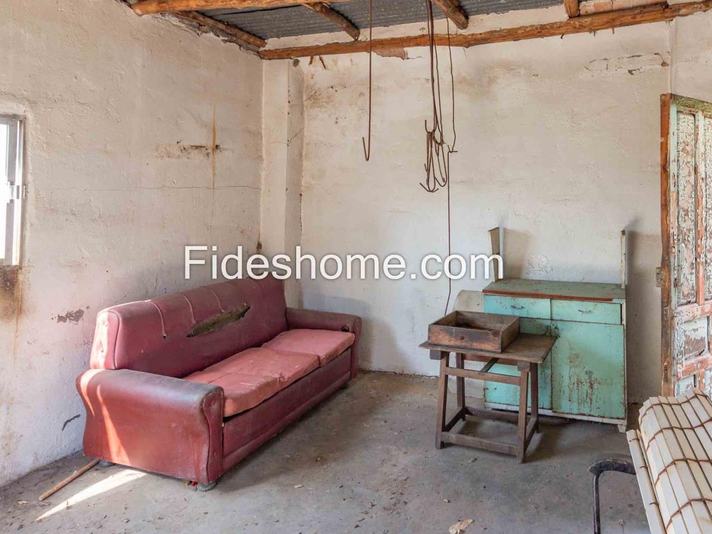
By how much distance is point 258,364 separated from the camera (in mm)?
3658

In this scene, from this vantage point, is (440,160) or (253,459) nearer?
(253,459)

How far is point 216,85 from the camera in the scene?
4462 millimetres

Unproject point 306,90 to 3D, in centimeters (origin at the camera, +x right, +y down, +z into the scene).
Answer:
(-50, -178, 515)

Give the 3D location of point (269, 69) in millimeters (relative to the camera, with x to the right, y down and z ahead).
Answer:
(-849, -1937, 5040)

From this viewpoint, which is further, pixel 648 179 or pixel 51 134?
pixel 648 179

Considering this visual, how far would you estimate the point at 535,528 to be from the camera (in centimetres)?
253

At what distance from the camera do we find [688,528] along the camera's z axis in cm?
100

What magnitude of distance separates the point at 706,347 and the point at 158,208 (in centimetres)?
386

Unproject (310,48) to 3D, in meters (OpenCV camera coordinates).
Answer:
(-0.43, -2.06, 4.82)

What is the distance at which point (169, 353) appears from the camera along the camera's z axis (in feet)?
11.1

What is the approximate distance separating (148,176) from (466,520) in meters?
3.10

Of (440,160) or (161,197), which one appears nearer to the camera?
(161,197)

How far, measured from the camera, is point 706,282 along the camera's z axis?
10.2 ft

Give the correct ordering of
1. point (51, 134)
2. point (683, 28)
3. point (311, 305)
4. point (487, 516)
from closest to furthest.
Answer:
point (487, 516), point (51, 134), point (683, 28), point (311, 305)

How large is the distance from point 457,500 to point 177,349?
1.99 meters

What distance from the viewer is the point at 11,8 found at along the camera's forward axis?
290 centimetres

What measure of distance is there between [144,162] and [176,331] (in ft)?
4.19

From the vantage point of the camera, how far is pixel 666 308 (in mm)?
2875

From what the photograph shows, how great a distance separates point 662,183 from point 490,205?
5.87 feet

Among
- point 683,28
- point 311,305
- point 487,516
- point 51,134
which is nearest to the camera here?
point 487,516

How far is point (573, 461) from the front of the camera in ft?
10.5

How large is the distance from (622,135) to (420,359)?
8.46 ft
